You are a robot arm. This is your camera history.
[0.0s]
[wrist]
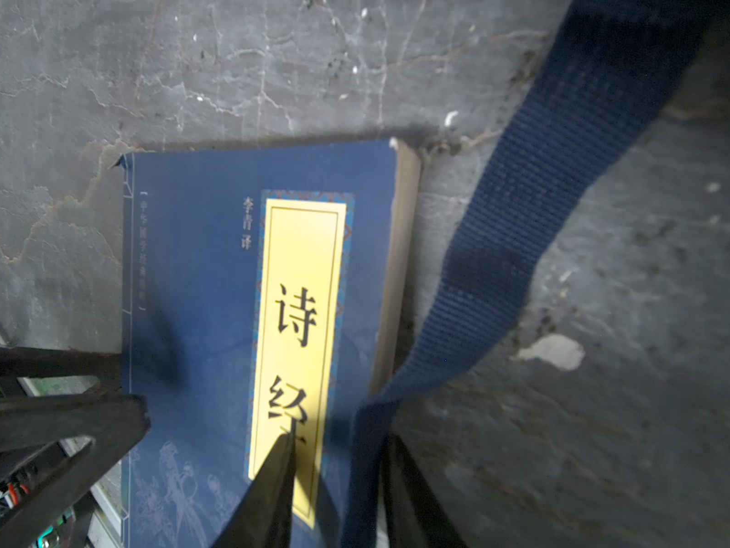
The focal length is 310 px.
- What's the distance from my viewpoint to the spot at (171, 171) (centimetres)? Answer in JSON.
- {"estimate_cm": 12.0}
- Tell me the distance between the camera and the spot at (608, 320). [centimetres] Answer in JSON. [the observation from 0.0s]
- {"estimate_cm": 7.5}
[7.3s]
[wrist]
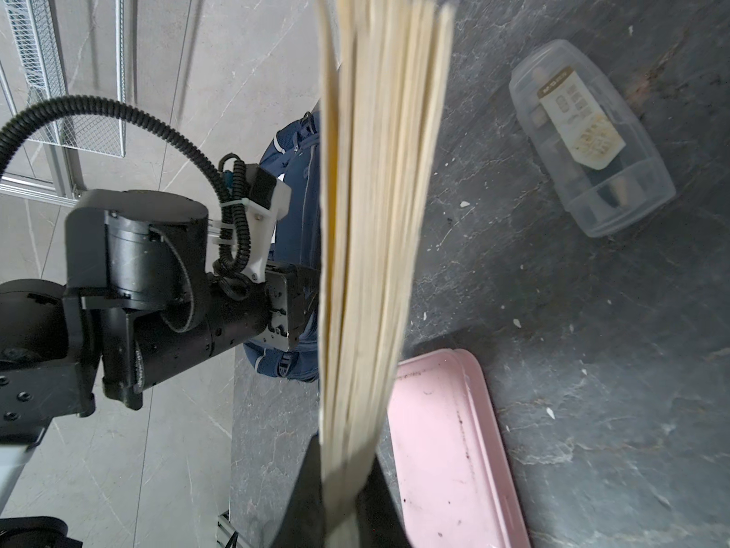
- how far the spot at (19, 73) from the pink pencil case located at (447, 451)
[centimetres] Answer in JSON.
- {"estimate_cm": 75.8}
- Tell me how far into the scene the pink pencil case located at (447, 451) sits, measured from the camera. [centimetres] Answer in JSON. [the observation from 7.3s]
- {"estimate_cm": 22.7}
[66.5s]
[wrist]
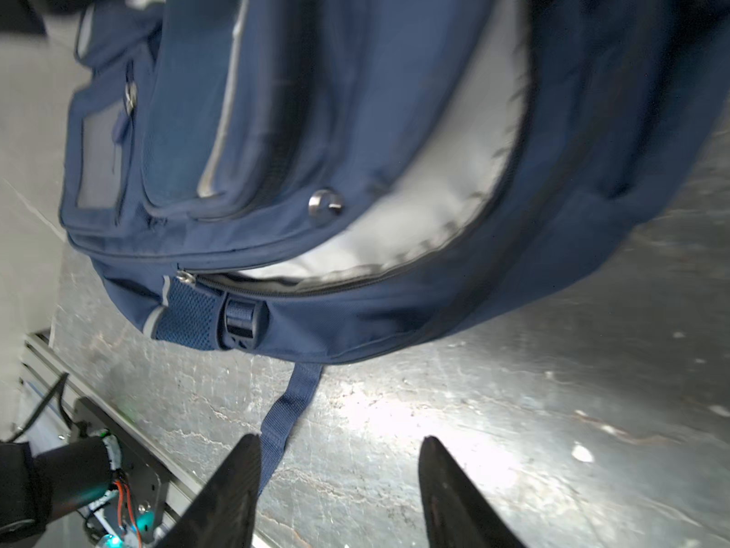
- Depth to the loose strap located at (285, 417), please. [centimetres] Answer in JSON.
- {"estimate_cm": 22.9}
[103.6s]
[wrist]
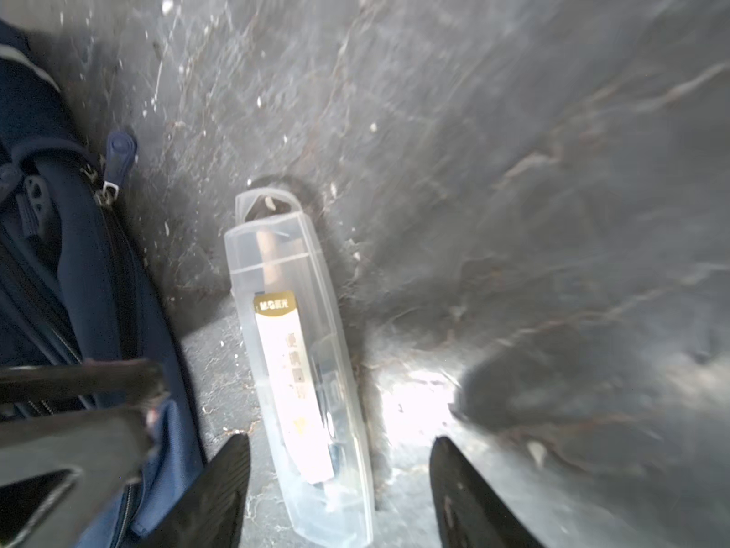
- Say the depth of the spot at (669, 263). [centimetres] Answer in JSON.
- {"estimate_cm": 7.6}
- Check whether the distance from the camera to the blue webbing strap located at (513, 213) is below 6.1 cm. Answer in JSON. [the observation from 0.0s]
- {"estimate": false}
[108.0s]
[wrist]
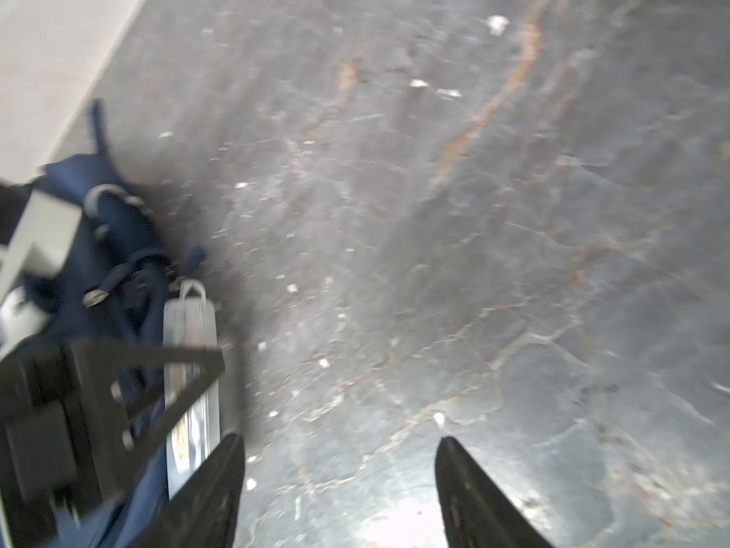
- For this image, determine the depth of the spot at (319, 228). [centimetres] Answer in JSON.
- {"estimate_cm": 21.7}
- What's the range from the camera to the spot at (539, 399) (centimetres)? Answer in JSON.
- {"estimate_cm": 15.2}
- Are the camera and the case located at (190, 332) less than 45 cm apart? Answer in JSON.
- {"estimate": true}
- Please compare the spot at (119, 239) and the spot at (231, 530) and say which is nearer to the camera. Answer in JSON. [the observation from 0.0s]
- {"estimate": "spot at (231, 530)"}
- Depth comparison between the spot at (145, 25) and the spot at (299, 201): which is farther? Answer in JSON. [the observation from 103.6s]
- {"estimate": "spot at (145, 25)"}
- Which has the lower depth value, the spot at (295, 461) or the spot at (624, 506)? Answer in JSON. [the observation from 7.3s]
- {"estimate": "spot at (624, 506)"}
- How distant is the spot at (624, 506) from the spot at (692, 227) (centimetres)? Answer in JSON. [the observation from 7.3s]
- {"estimate_cm": 14.1}
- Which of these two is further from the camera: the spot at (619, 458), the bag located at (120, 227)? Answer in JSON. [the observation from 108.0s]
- {"estimate": "bag located at (120, 227)"}
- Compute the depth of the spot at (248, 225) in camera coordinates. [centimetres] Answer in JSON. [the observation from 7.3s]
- {"estimate_cm": 22.9}
